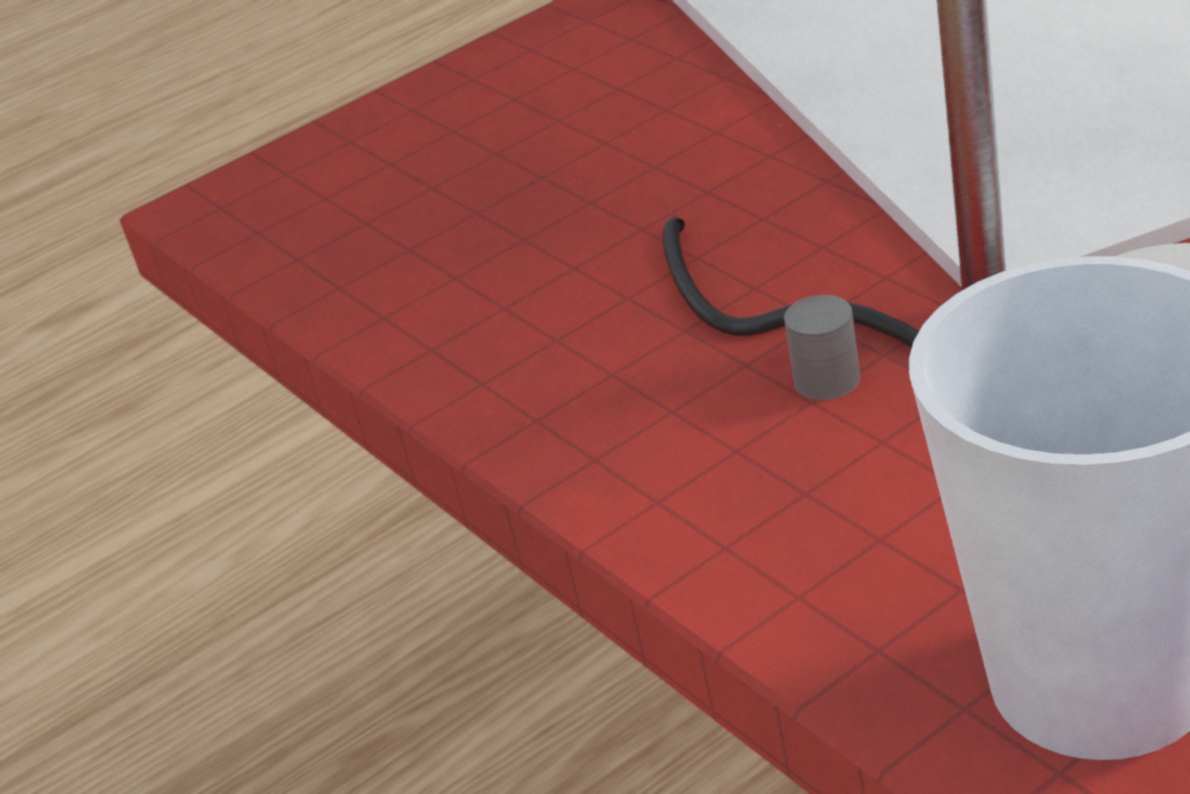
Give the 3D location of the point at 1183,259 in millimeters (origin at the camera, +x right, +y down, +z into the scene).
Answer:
(171, -40, 565)

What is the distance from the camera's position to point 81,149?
2.26m

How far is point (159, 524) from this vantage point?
64.98 inches

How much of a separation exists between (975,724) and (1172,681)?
5.1 cm

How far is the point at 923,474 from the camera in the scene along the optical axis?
0.54m

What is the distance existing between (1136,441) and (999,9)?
32.2cm

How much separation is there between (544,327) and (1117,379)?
230 mm

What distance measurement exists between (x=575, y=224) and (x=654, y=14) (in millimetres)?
160

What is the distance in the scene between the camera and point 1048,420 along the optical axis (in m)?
0.46

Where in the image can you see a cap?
(822, 347)

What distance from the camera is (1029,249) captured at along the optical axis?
0.60 metres

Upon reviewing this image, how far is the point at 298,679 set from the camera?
1.46 meters

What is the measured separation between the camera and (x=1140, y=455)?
1.253 feet

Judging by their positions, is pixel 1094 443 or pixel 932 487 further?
pixel 932 487

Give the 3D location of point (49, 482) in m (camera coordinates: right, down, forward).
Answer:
(-0.483, 0.075, 1.731)

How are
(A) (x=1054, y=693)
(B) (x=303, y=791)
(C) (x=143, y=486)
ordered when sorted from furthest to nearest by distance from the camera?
(C) (x=143, y=486)
(B) (x=303, y=791)
(A) (x=1054, y=693)

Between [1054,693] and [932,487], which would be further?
[932,487]

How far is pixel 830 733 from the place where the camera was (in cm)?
46.9
